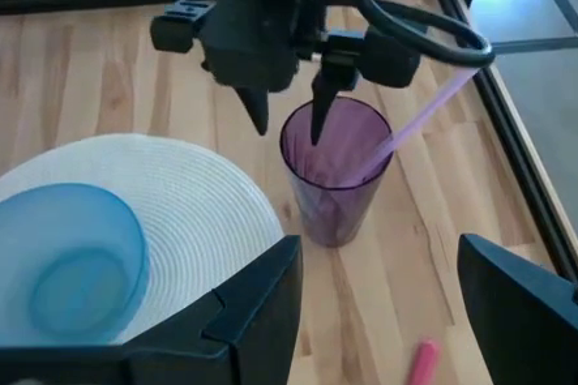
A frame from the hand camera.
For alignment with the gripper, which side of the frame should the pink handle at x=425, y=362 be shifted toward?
Left.

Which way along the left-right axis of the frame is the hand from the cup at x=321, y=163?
Right.

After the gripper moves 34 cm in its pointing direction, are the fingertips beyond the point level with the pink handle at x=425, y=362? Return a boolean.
True

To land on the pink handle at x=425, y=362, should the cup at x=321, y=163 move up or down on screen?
Down.

